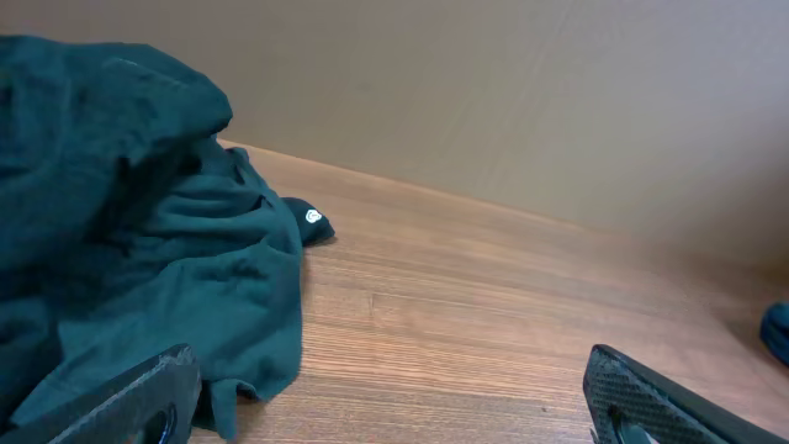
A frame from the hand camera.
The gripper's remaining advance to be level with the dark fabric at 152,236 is 172 millimetres.
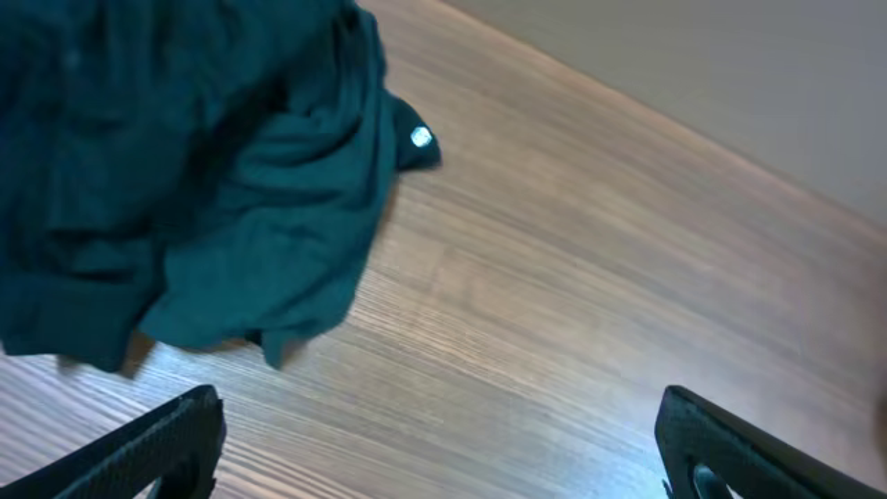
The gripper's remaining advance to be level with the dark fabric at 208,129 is 241 millimetres.
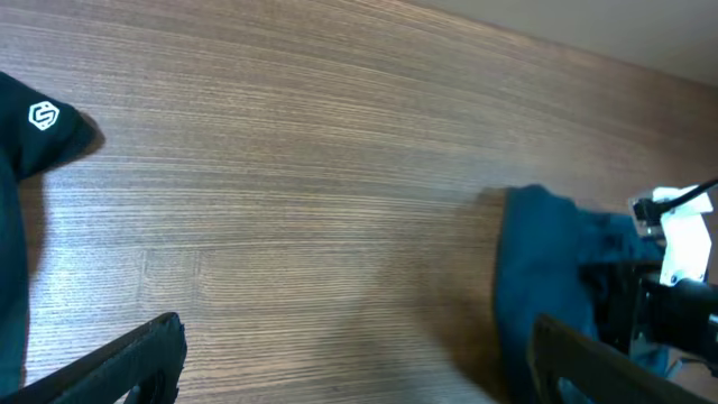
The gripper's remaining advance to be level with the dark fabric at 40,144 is 166 millimetres.
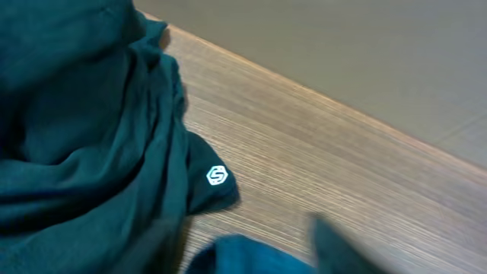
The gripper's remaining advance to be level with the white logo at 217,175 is 113 millimetres.
